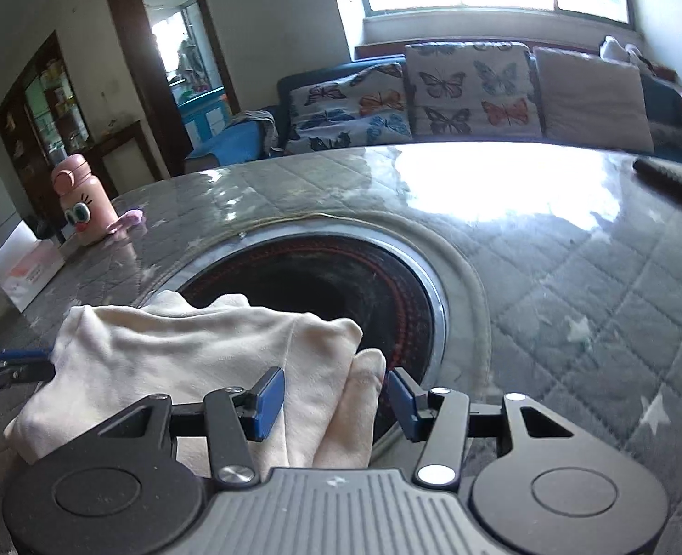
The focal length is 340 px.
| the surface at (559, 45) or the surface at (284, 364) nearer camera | surface at (284, 364) |
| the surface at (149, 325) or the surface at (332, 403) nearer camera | surface at (332, 403) |
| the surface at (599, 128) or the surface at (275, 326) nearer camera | surface at (275, 326) |
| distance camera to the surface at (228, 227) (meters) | 0.365 |
